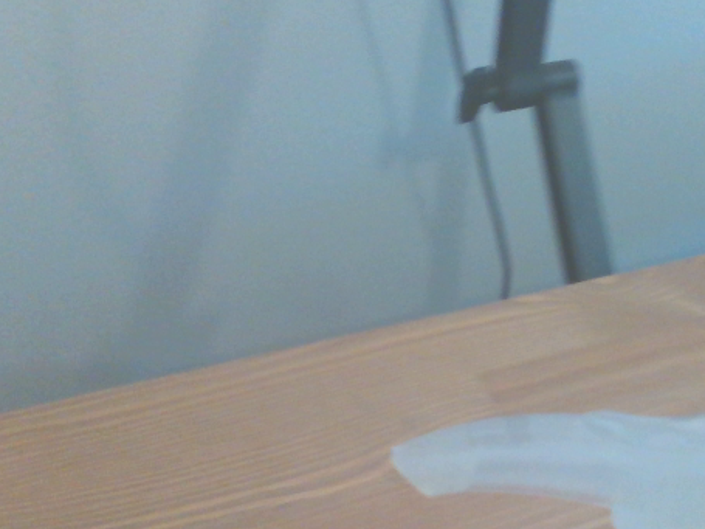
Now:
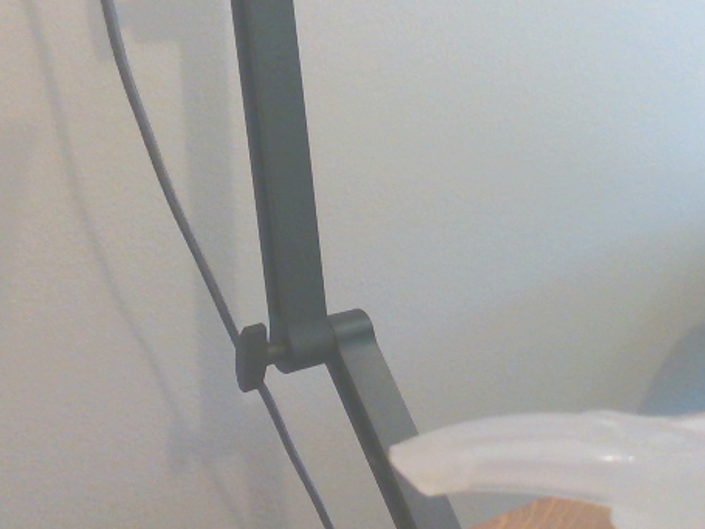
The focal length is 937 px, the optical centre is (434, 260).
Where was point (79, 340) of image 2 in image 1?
[319, 54]
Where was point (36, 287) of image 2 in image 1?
[289, 6]
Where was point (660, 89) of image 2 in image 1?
out of view
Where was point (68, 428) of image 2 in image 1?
[304, 125]
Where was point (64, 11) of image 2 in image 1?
out of view
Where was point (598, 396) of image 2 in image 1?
out of view
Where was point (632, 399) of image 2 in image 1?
out of view
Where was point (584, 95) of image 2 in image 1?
out of view
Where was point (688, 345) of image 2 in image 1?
out of view
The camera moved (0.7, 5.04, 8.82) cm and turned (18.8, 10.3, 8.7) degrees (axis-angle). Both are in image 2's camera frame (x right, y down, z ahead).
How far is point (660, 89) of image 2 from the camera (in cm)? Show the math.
Match in image 1: out of view, so can't triangulate
Estimated depth ≈ 86.0 cm
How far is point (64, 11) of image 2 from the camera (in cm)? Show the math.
Match in image 1: out of view, so can't triangulate
Estimated depth ≈ 52.8 cm
